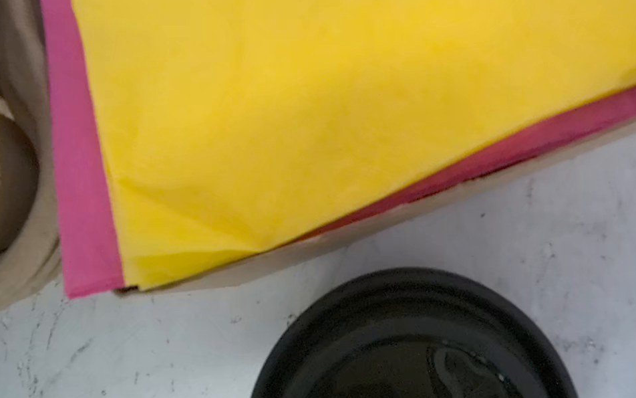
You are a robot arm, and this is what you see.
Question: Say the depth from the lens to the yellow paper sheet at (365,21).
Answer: Depth: 10.6 centimeters.

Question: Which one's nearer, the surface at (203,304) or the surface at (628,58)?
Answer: That would be the surface at (628,58).

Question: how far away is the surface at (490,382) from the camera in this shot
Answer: Around 10.3 centimeters.

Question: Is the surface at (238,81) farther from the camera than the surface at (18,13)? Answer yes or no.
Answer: No

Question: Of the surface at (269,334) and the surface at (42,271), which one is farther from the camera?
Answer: The surface at (269,334) sits farther back.

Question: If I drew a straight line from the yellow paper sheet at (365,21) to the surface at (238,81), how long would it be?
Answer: roughly 3.2 centimeters

